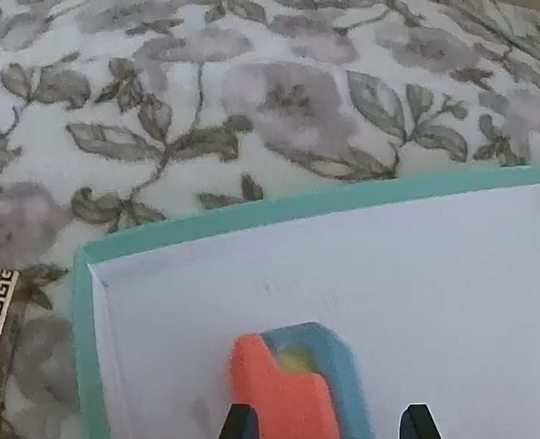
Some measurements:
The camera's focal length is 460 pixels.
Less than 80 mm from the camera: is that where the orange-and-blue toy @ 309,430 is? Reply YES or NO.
NO.
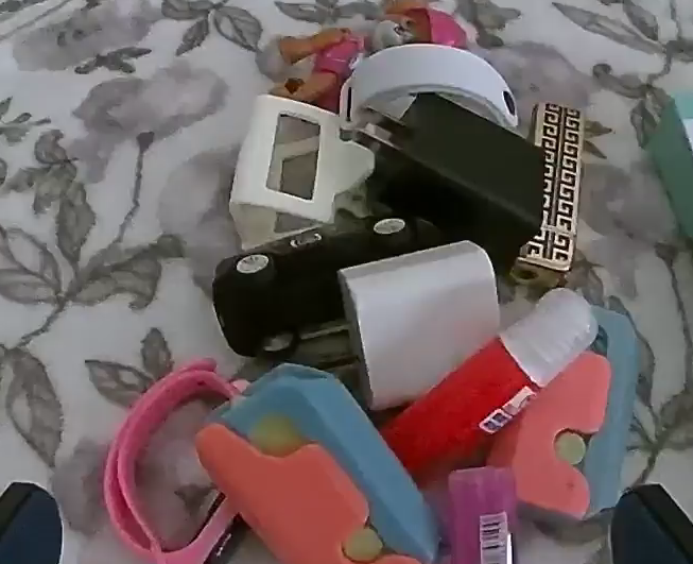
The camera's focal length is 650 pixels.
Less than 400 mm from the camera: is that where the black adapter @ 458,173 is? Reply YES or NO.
YES.
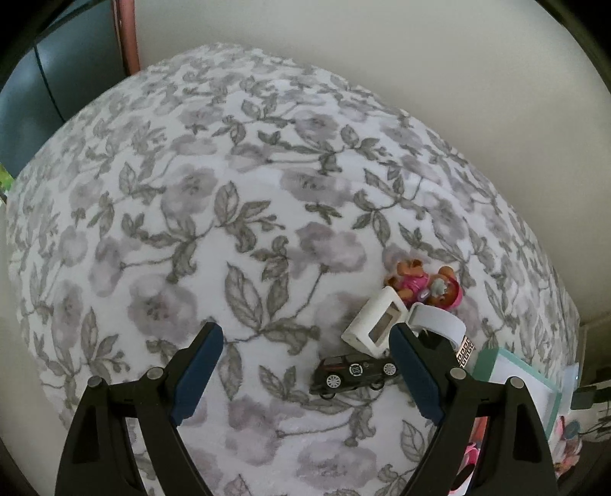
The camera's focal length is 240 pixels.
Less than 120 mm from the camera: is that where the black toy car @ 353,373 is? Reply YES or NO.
NO.
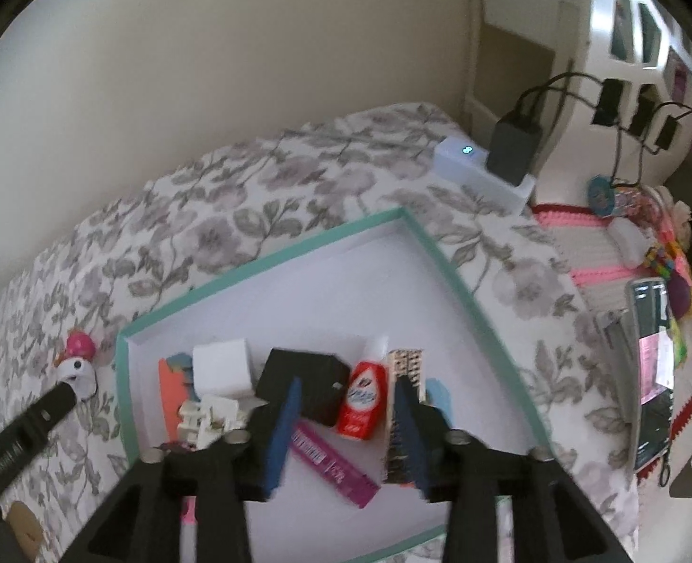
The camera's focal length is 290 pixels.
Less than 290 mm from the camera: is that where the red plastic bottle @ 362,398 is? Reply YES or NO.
YES.
